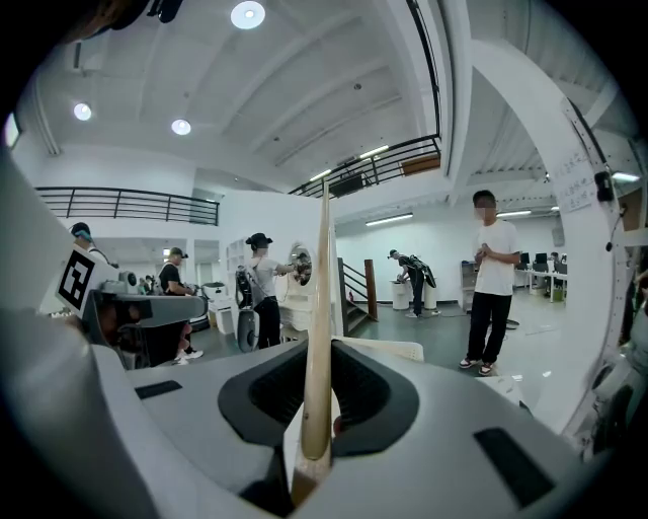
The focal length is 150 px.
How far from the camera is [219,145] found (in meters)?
4.03

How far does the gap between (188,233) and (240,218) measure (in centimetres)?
192.2

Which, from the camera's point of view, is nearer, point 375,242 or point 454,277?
point 454,277

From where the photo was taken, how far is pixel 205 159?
3.81 metres

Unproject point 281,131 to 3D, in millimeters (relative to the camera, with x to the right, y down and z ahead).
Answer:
(-1518, -4692, 4311)

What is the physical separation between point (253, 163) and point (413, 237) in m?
6.39

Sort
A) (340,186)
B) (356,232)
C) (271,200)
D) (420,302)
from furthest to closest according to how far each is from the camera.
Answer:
(356,232) → (340,186) → (420,302) → (271,200)

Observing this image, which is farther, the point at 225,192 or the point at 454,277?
the point at 225,192

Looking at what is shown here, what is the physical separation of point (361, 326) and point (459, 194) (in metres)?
3.32

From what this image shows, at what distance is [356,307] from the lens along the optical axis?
125.72 inches

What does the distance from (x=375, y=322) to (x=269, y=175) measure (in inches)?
260.74

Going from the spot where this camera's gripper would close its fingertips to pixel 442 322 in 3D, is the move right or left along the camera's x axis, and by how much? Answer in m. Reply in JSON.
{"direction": "right", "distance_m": 2.245}

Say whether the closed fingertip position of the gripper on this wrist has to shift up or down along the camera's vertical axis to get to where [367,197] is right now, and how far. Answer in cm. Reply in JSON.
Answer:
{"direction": "up", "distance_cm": 149.0}

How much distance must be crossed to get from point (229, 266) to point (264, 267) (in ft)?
6.79

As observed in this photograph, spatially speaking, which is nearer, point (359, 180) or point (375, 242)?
point (359, 180)

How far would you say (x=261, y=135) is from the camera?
4.29m

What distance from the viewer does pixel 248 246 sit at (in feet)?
8.71

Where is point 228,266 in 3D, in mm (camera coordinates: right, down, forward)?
(-2123, 61, 3034)

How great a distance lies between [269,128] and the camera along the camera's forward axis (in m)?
4.06

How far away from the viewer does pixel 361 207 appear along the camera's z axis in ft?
10.43

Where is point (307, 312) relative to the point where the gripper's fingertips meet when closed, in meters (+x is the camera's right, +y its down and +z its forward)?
(-0.175, 0.462, 1.435)

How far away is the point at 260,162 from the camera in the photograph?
540.5 cm

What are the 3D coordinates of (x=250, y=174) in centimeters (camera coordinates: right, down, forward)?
(-292.0, -348.8, 517.1)

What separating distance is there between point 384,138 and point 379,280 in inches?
220.05

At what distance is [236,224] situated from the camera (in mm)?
3219

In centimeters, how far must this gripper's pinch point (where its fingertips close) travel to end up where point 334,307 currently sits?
179.8

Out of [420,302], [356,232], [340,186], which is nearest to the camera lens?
[420,302]
